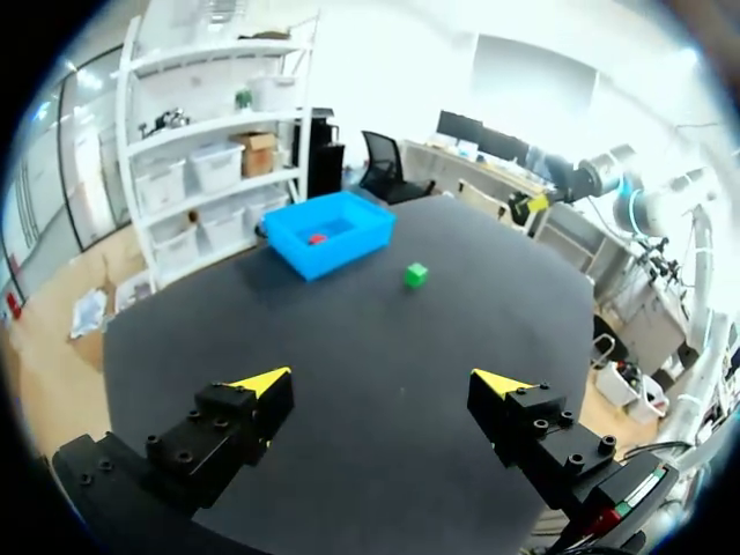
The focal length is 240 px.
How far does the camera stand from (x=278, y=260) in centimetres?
44.8

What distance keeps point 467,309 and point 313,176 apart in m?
1.667

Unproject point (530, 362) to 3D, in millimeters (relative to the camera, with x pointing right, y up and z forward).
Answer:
(261, -138, 352)

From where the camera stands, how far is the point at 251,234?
1.450 m

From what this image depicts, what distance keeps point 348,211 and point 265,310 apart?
1.128ft

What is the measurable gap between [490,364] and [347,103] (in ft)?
7.934

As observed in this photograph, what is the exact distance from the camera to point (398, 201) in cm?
168.0

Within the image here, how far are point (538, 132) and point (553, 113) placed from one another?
409 mm

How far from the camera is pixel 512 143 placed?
2.315 meters

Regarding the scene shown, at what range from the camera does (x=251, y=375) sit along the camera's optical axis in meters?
0.262

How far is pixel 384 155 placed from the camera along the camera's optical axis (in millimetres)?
1583

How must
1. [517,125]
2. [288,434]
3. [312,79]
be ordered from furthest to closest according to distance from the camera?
1. [517,125]
2. [312,79]
3. [288,434]

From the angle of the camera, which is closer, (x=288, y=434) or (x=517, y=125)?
(x=288, y=434)

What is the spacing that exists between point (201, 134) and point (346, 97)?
4.445 ft

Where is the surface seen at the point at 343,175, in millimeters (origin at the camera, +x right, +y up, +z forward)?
(-328, 969, 2026)

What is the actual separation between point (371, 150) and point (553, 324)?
5.709 feet

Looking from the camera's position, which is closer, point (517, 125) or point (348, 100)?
point (348, 100)

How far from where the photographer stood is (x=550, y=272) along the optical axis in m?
0.615

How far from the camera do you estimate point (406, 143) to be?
8.473 feet

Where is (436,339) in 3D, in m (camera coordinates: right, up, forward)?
(0.087, -0.088, 0.367)

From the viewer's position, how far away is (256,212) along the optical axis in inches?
54.48

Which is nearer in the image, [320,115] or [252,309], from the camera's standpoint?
[252,309]

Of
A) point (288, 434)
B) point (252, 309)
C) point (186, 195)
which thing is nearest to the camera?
point (288, 434)
